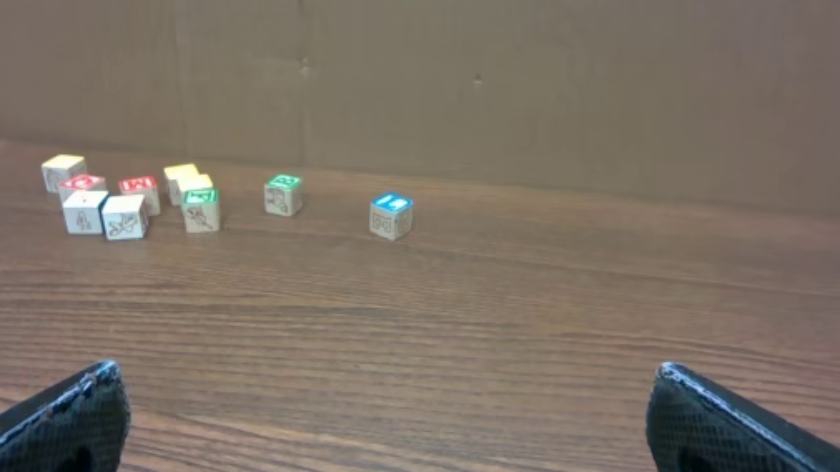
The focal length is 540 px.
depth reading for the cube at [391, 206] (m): 0.493
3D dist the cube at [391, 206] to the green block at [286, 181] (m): 0.111
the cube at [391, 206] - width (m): 0.038
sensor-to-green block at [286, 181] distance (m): 0.530
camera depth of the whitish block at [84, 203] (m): 0.473
